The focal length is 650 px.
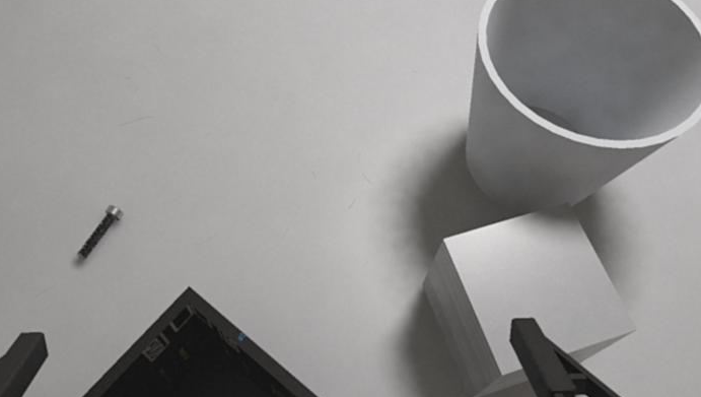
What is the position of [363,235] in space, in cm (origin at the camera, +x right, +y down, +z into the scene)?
(0.6, 1.7, 29.8)

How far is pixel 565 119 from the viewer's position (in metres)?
0.33

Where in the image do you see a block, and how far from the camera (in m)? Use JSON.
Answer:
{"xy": [521, 283], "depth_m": 0.237}

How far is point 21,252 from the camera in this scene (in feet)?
0.94

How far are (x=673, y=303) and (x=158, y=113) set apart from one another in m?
0.26

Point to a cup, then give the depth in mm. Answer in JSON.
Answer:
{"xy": [580, 80], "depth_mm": 308}

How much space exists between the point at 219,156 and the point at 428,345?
132 mm

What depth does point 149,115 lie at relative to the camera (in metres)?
0.32

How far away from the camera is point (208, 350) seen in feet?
0.87

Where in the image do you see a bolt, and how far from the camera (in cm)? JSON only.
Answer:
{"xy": [100, 230], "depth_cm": 28.6}

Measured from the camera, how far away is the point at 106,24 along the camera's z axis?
34.5 centimetres

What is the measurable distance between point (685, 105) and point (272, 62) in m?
0.19

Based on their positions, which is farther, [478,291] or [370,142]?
[370,142]

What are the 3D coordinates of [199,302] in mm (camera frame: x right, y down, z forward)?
(-50, 34, 214)

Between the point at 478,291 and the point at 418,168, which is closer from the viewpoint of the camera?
the point at 478,291

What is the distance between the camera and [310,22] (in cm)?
35.3

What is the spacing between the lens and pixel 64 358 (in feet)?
0.87

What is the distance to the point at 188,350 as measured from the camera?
24.3 cm

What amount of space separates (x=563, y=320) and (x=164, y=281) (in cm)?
16.6
